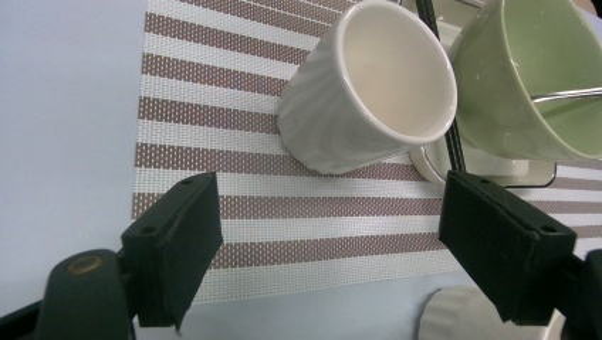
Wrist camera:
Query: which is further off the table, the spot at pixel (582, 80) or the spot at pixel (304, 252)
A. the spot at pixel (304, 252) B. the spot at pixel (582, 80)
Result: B
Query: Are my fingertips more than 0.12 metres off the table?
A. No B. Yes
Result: A
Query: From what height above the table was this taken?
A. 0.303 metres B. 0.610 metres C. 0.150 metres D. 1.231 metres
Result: C
